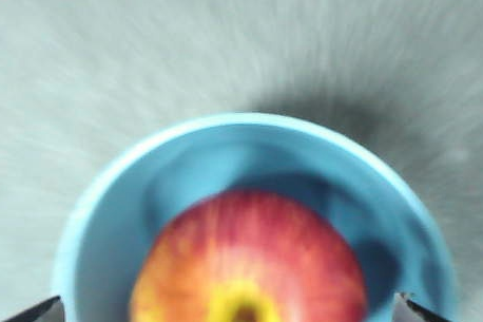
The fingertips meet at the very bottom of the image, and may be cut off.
Which way is the blue bowl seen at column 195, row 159, left or right of the gripper jaws?
Answer: Left
sideways move needed to align with the apple?
Answer: Right: 0.4 cm
How far forward is the blue bowl, measured from the fingertips along where the gripper points?
Answer: 5.0 cm
How far in front of the end effector tip, along its axis, is the apple?
Answer: 0.9 cm
